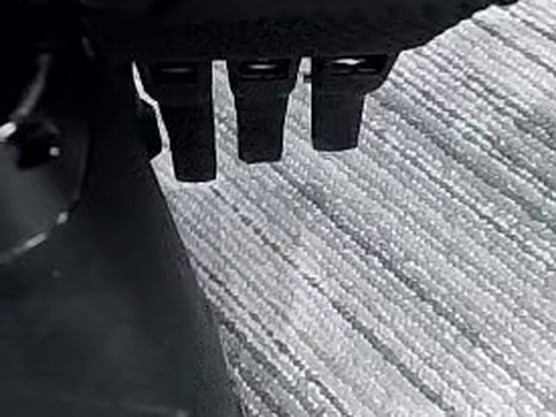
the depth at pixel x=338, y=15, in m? From where the picture was taken, pixel x=338, y=15 is about 0.063 meters away.
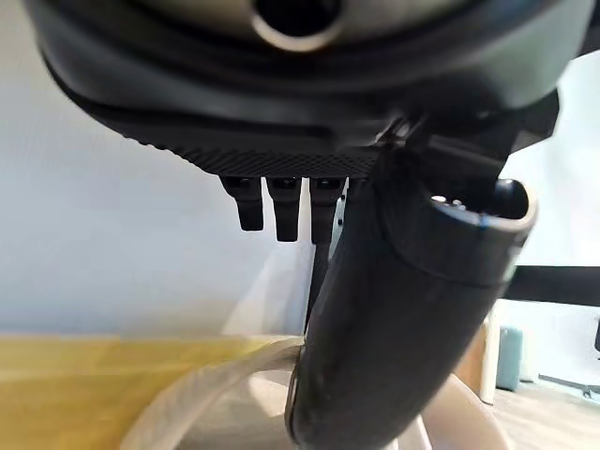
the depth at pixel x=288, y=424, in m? From where the picture was taken, pixel x=288, y=424 is about 0.108 meters away.
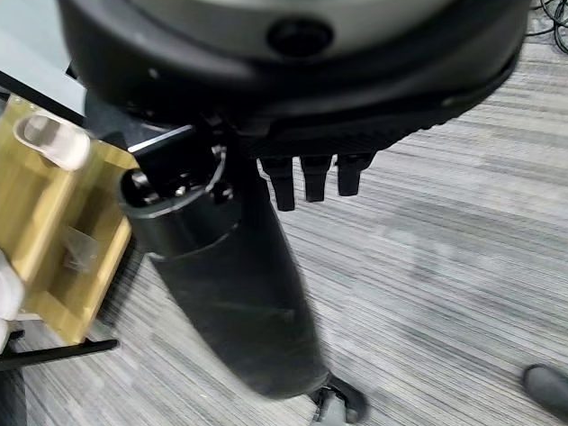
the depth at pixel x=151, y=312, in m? From where the picture was taken, pixel x=151, y=312 is about 0.850 meters away.
